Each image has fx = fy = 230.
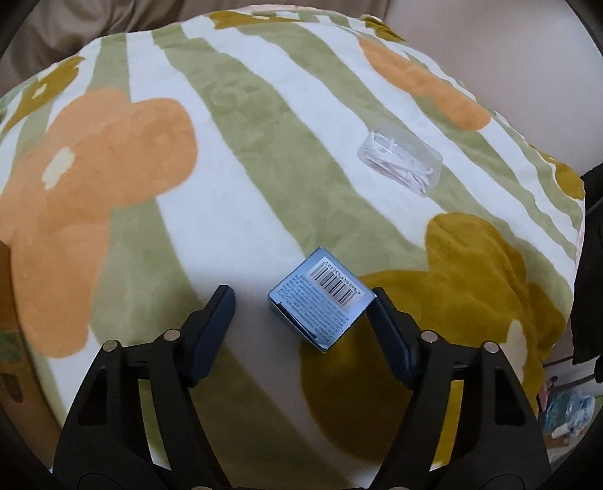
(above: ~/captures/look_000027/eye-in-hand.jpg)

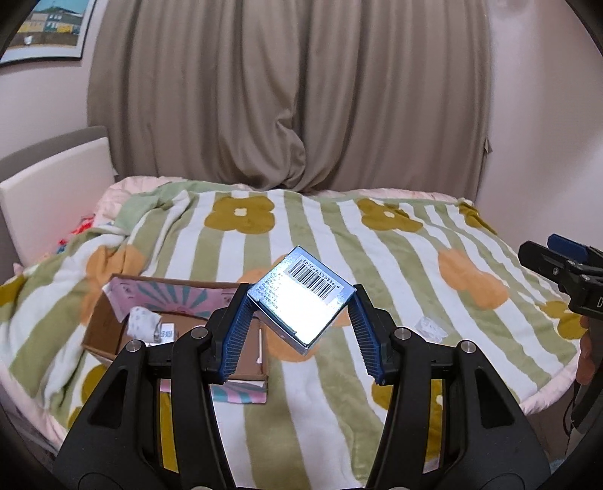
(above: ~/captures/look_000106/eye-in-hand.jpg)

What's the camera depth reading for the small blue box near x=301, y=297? 98 mm
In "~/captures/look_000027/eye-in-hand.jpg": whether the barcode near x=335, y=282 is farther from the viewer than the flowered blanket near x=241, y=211 no
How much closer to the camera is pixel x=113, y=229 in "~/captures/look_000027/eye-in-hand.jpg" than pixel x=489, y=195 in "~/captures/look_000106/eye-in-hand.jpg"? 887 mm
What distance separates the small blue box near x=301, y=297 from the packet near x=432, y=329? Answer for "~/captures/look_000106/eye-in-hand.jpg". 483 mm
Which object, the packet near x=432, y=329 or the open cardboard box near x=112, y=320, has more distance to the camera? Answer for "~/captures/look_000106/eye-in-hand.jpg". the packet
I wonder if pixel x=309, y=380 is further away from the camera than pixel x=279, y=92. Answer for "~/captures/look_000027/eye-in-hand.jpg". no
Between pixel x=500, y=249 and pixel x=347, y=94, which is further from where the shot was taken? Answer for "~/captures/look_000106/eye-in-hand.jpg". pixel x=347, y=94
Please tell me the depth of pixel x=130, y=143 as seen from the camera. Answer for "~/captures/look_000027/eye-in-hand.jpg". 139 mm
